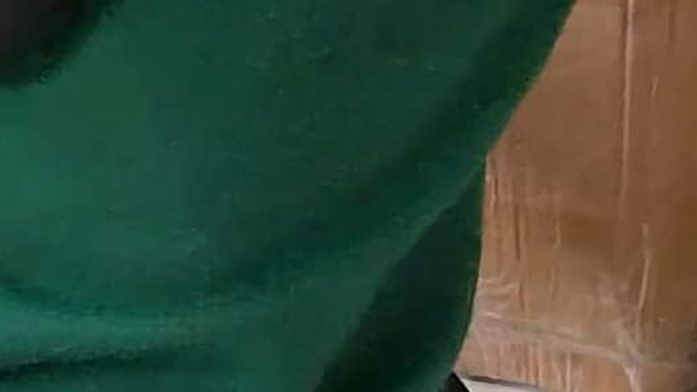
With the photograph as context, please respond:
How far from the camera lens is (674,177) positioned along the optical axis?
1.410 ft

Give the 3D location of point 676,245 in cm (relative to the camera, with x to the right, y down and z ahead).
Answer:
(20.5, 3.0, 45.7)

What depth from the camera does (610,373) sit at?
517 mm

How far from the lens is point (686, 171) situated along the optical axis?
42.9 cm

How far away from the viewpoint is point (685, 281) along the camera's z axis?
47.7cm

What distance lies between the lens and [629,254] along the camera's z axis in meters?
0.456

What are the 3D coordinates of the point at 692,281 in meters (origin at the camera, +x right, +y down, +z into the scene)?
(0.228, 0.056, 0.479)

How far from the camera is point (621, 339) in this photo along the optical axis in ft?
1.623

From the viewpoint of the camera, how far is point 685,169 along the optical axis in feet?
1.404

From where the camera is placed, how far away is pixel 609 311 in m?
0.488

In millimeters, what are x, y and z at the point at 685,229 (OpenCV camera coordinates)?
(209, 20, 452)

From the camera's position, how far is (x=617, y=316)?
485 mm
